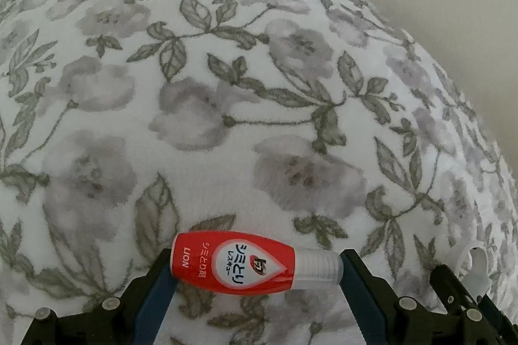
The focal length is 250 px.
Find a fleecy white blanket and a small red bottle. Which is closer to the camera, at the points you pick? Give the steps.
Fleecy white blanket: at (217, 101), depth ≈ 15.8 cm
Small red bottle: at (235, 266), depth ≈ 9.9 cm
Depths: 9.9 < 15.8
Closer: small red bottle
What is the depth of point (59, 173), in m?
0.120
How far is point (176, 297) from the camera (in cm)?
12.0
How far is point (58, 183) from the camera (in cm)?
11.8
